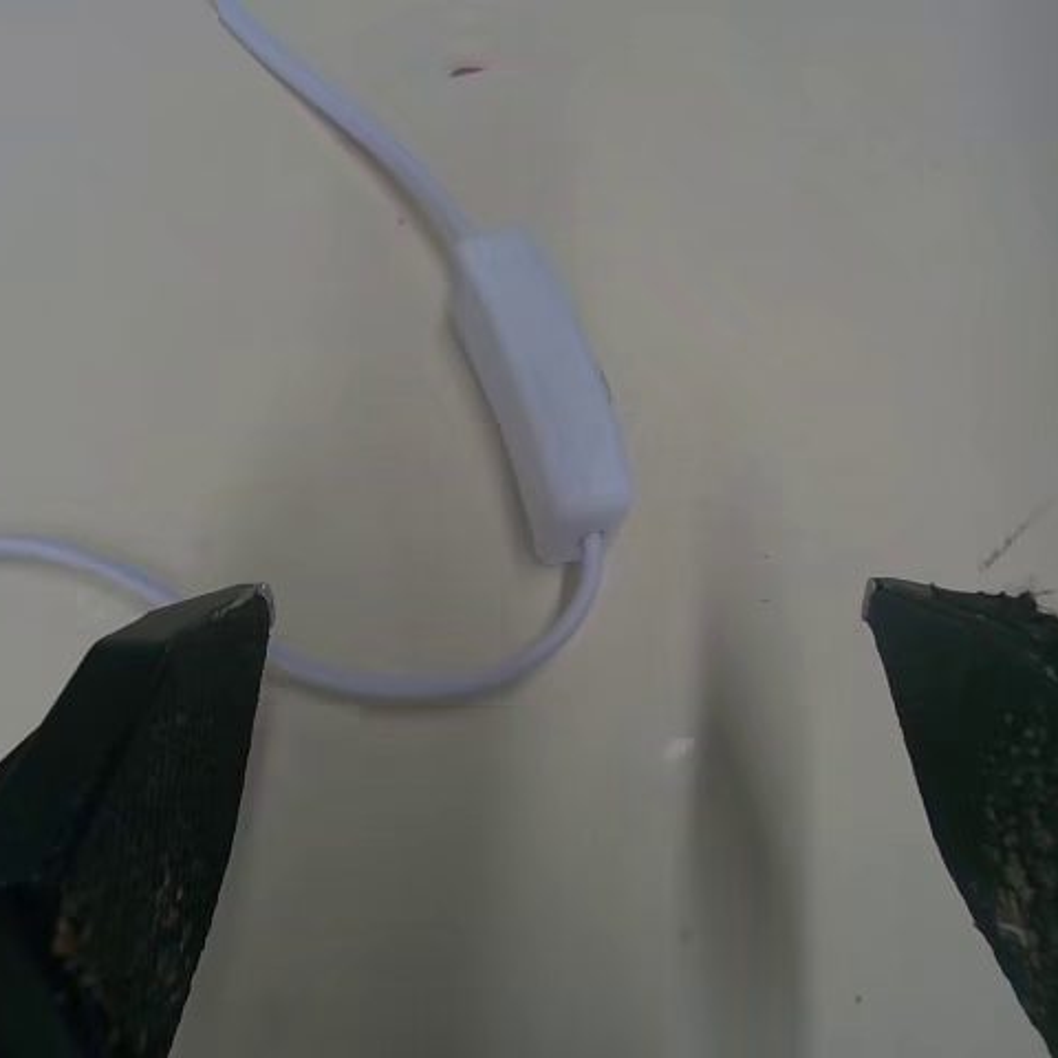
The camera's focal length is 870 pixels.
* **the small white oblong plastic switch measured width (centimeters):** 2.0
